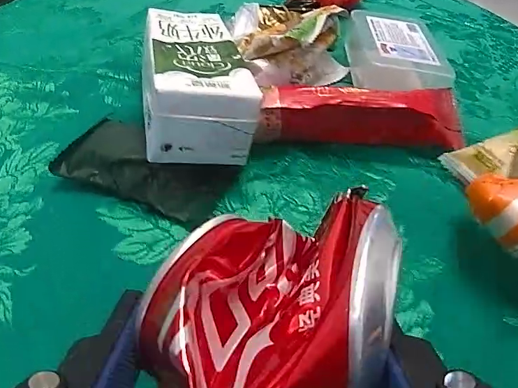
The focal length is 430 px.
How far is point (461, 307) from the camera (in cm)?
16.6
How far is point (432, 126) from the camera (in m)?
0.217
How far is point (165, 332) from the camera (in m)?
0.088
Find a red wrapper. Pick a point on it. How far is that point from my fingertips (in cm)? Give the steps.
Where the fingertips would meet: pixel (249, 294), depth ≈ 13.1 cm
Red wrapper: pixel (341, 114), depth ≈ 21.7 cm
Ahead = object depth − fingertip depth = 21.7 − 13.1 = 8.6 cm
Right of the fingertips ≈ 4.7 cm
Down from the fingertips ≈ -7.0 cm
Distance = √(ahead² + right² + down²) = √(8.6² + 4.7² + (-7.0)²) = 12.0 cm
